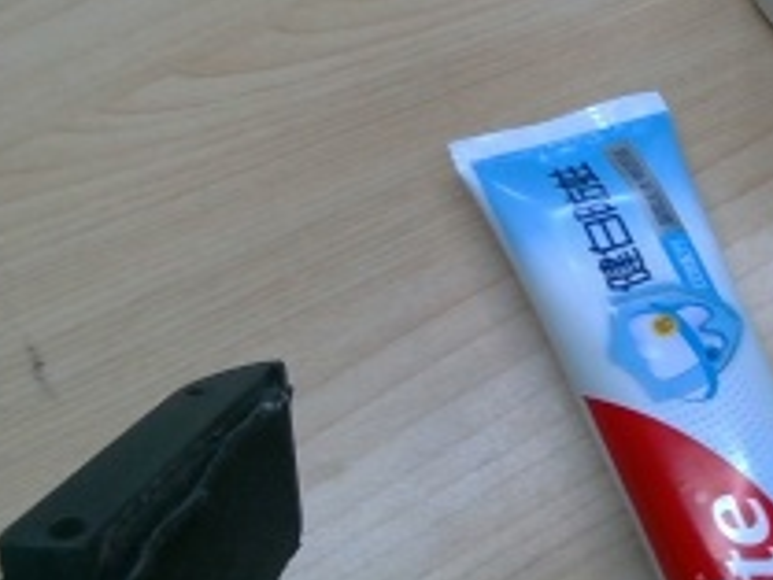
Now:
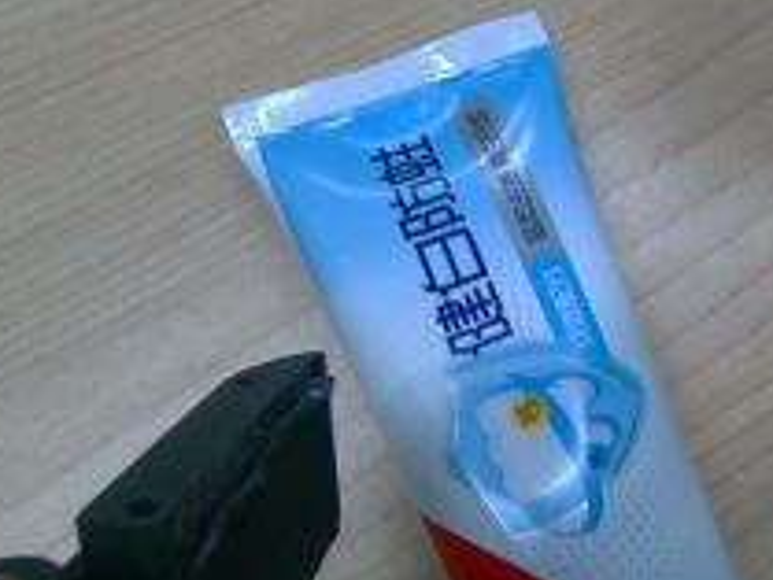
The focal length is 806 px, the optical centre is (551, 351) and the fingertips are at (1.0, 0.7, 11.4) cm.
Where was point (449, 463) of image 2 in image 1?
[610, 356]
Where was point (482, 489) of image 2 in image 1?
[633, 372]
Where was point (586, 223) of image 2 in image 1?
[698, 216]
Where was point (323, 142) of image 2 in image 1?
[516, 165]
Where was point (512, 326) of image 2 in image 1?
[651, 274]
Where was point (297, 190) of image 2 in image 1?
[501, 192]
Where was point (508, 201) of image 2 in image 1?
[646, 199]
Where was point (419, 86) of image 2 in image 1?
[582, 133]
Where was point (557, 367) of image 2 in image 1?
[682, 299]
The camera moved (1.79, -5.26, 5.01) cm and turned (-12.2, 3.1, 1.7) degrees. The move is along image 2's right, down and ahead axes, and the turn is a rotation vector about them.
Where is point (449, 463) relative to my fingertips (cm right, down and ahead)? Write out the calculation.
In image 1: (610, 356)
Lens distortion: small
Without the rotation = (610, 356) rotated by (12.2, -3.1, -1.7) degrees = (564, 181)
Shift in y = 181 - 463 = -282 px
Pixels from centre = 181 - 351 = -170 px
Depth = (focal length × move down - pixels from centre × move ahead) / shift = (806 × (-5.26) - (-170) × 5.01) / (-282) = (-4239.56 - (-851.7)) / (-282) = -3387.86 / (-282) = 12.0 cm
Right of the camera = (x - centre x) × depth / focal length = (449 - 551) × 12.0 / 806 = -1.5 cm
Down from the camera = (y - centre y) × depth / focal length = (463 - 351) × 12.0 / 806 = 1.7 cm
Offset = (right, down, depth) - fingertips = (-1.5, 1.7, 12.0) - (1.0, 0.7, 11.4) = (-2.5, 1.0, 0.6) cm
Is that point where the fingertips would close? maybe
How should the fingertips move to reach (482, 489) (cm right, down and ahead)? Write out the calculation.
In image 1: (633, 372)
Lens distortion: small
Without the rotation = (633, 372) rotated by (12.2, -3.1, -1.7) degrees = (588, 197)
Shift in y = 197 - 489 = -292 px
Pixels from centre = 197 - 351 = -154 px
Depth = (focal length × move down - pixels from centre × move ahead) / shift = (806 × (-5.26) - (-154) × 5.01) / (-292) = (-4239.56 - (-771.54)) / (-292) = -3468.02 / (-292) = 11.9 cm
Right of the camera = (x - centre x) × depth / focal length = (482 - 551) × 11.9 / 806 = -1.0 cm
Down from the camera = (y - centre y) × depth / focal length = (489 - 351) × 11.9 / 806 = 2.0 cm
Offset = (right, down, depth) - fingertips = (-1.0, 2.0, 11.9) - (1.0, 0.7, 11.4) = (-2.0, 1.3, 0.5) cm
Is that point where the fingertips would close? maybe
